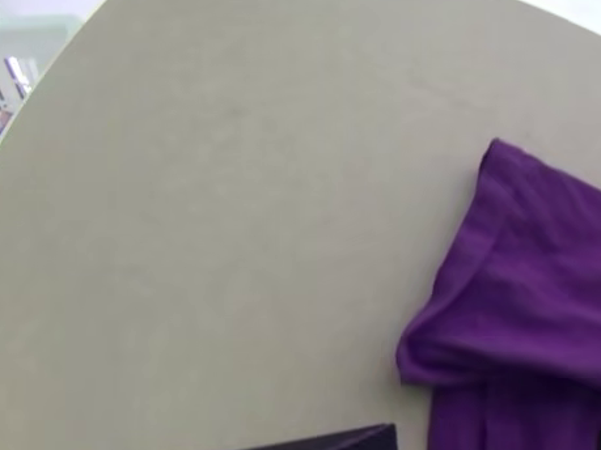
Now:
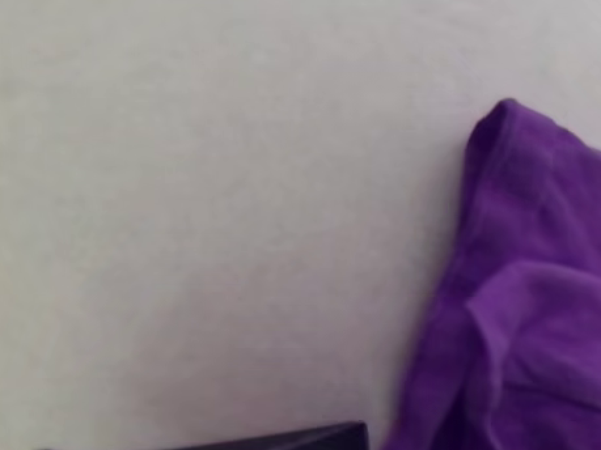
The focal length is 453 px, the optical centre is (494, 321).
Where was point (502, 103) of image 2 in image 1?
[492, 143]
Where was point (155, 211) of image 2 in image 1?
[314, 181]
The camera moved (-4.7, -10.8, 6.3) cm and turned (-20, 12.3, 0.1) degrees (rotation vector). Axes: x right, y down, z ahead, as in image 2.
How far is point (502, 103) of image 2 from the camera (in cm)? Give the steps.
Same point in image 1: (492, 143)
Lens distortion: too large to triangulate
Depth ≈ 11.5 cm
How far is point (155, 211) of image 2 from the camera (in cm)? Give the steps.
Same point in image 1: (314, 181)
Lens distortion: too large to triangulate
Depth ≈ 8.7 cm
